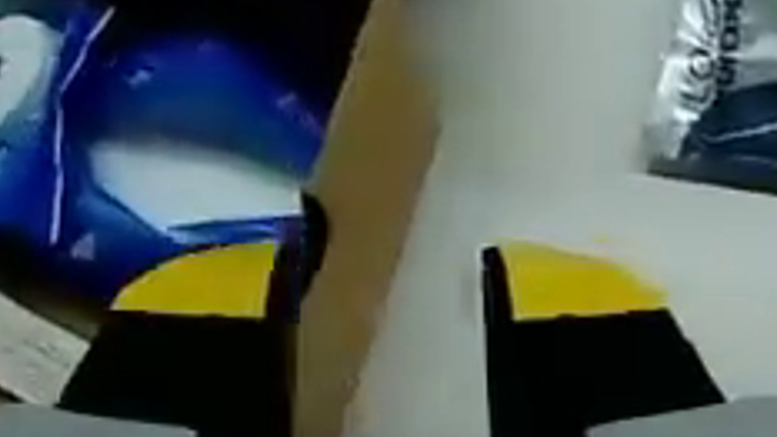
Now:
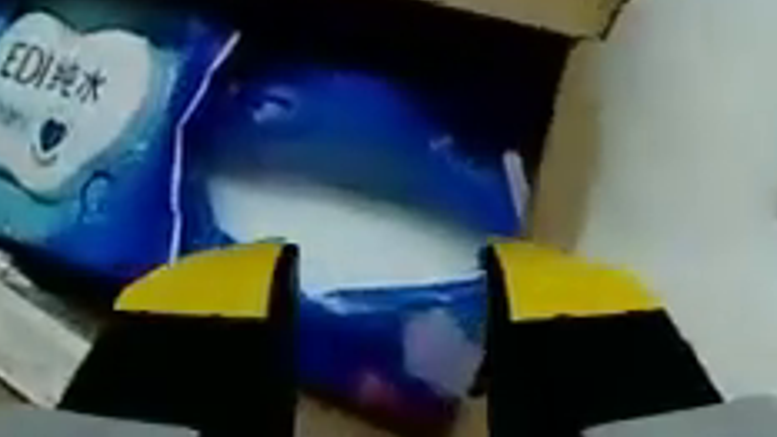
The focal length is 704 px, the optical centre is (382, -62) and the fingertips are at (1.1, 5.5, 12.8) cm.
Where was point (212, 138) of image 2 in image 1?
[96, 106]
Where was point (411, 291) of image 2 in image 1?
[241, 224]
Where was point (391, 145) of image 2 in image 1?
[242, 103]
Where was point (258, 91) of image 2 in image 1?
[132, 61]
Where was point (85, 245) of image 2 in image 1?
out of view
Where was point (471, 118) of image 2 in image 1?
[306, 75]
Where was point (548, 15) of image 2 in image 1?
out of view
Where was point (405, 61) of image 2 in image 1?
[250, 26]
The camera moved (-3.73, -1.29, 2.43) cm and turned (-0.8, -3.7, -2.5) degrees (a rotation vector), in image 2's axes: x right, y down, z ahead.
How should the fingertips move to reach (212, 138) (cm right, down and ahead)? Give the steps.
Match in image 1: (96, 106)
Lens distortion: too large to triangulate
Depth ≈ 22.2 cm
Right of the camera ≈ -5.6 cm
Down from the camera ≈ 6.6 cm
From the fingertips = (right, down, depth) - fingertips = (-5.6, 6.6, 22.2) - (1.1, 5.5, 12.8) = (-6.7, 1.1, 9.4) cm
If I closed now, would that point be between the fingertips? no
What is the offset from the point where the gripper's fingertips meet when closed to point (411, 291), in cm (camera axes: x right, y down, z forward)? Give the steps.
Match in image 1: (241, 224)
Lens distortion: too large to triangulate
Depth ≈ 16.2 cm
Right of the camera ≈ 0.7 cm
Down from the camera ≈ 9.0 cm
From the fingertips = (right, down, depth) - fingertips = (0.7, 9.0, 16.2) - (1.1, 5.5, 12.8) = (-0.4, 3.5, 3.4) cm
If I closed now, would that point be between the fingertips? no
